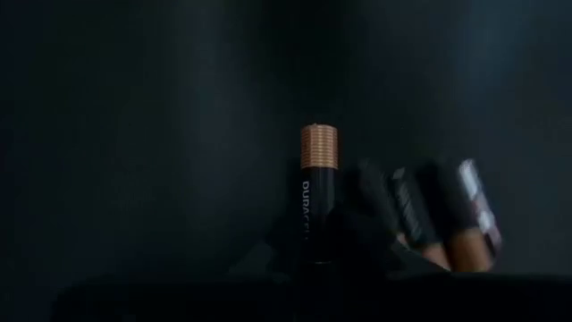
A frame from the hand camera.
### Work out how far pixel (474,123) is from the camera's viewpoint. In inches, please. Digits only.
5.8

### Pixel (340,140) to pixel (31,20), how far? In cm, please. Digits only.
15.3

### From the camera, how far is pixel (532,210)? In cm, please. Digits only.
13.8

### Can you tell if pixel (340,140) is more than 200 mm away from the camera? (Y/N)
N.

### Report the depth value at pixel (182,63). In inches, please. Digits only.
5.4

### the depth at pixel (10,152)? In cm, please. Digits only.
11.4

